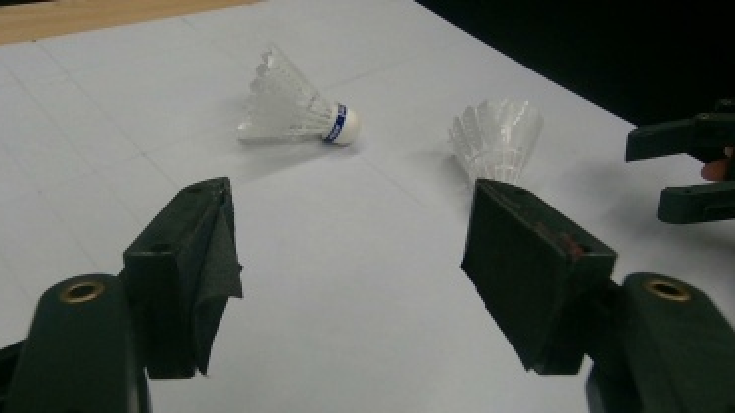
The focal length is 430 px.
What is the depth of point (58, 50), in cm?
31.5
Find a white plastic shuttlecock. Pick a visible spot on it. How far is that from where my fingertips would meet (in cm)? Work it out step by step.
Where the fingertips would meet: at (349, 220), depth ≈ 10.8 cm
White plastic shuttlecock: at (495, 134), depth ≈ 27.8 cm
Ahead = object depth - fingertip depth = 27.8 - 10.8 = 17.0 cm
Right of the fingertips ≈ 10.2 cm
Down from the fingertips ≈ -6.3 cm
Distance = √(ahead² + right² + down²) = √(17.0² + 10.2² + (-6.3)²) = 20.8 cm
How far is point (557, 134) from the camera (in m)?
0.382
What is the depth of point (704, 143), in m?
0.289
